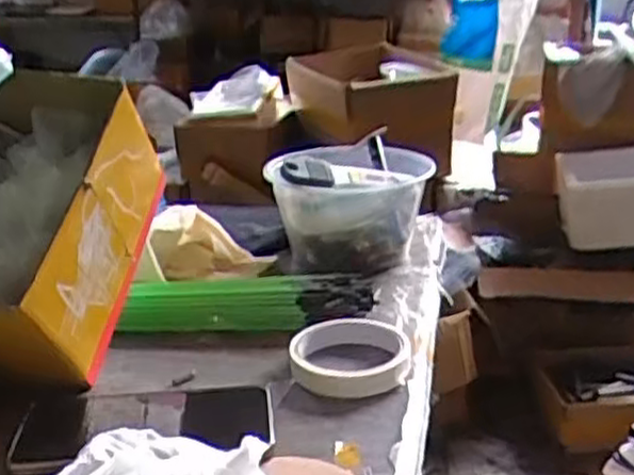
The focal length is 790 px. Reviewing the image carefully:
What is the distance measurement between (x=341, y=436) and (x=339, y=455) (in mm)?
18

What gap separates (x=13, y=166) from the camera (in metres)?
0.590

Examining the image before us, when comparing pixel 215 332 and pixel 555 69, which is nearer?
pixel 215 332

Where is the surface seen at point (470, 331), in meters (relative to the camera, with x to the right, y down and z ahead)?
(0.314, 0.193, 1.624)

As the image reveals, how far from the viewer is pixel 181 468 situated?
15.58 inches

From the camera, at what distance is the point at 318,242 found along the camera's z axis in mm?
732

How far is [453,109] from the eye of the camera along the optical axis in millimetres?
1903

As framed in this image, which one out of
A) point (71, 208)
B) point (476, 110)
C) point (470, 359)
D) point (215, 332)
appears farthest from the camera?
point (476, 110)

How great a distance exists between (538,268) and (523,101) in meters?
0.881

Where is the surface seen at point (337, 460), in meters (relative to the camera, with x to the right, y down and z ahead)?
(0.012, 0.136, 0.482)

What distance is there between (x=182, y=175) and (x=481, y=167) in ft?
2.718

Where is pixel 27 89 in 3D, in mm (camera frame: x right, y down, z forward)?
(-213, -109, 577)

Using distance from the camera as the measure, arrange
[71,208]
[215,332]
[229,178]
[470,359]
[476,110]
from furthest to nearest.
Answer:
[476,110] → [229,178] → [470,359] → [215,332] → [71,208]

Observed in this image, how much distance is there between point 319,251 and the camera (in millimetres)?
727

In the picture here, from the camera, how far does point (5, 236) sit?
21.49 inches

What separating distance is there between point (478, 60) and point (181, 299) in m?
1.601

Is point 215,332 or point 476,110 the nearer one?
point 215,332

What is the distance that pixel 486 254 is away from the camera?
1.703 m

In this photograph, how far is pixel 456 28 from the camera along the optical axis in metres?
2.208

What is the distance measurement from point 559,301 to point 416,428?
1.261 m

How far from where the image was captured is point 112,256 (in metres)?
0.568

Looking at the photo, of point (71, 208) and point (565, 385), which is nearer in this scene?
point (71, 208)

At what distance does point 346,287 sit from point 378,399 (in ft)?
0.413
